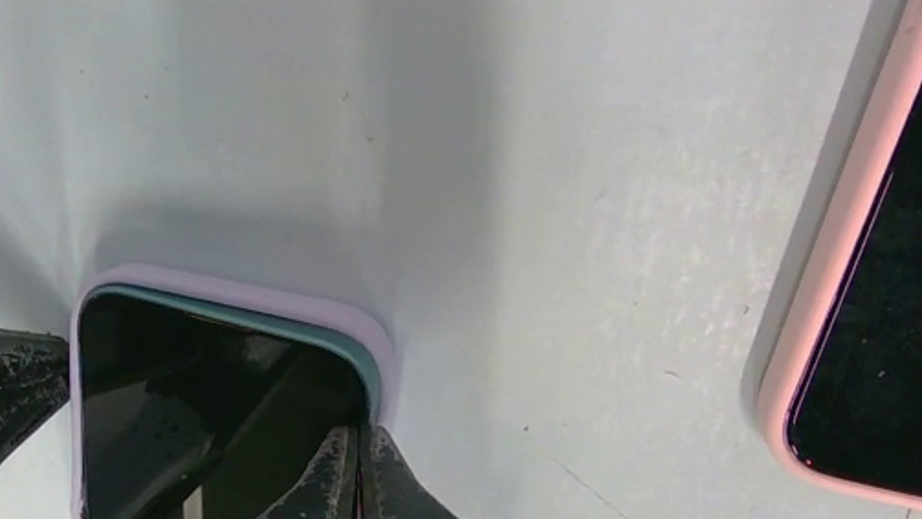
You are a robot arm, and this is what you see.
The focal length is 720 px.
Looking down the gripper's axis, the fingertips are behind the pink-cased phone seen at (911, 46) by 3.2 cm.
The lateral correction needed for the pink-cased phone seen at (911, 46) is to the right.
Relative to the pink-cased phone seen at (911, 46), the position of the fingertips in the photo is lower.
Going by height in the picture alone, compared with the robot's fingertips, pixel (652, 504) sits lower.
